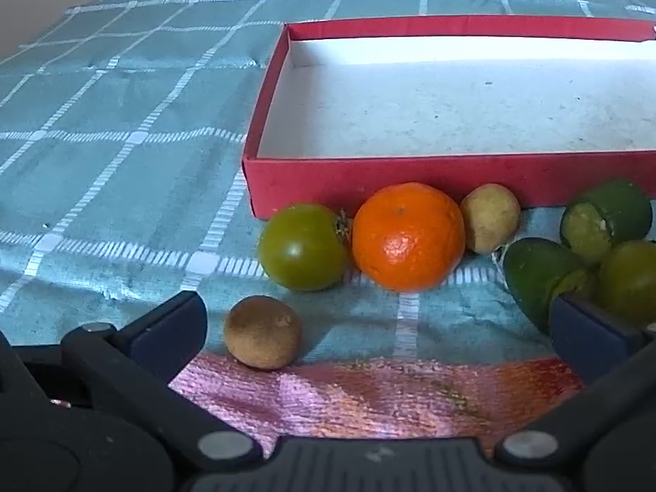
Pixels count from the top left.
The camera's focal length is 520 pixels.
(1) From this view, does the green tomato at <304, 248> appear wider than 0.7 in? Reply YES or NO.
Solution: YES
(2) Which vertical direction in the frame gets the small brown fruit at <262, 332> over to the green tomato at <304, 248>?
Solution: up
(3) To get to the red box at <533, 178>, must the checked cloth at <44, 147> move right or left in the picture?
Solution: right
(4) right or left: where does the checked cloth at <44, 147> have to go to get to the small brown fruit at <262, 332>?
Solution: right
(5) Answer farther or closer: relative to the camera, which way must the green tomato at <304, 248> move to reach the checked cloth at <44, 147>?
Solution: farther
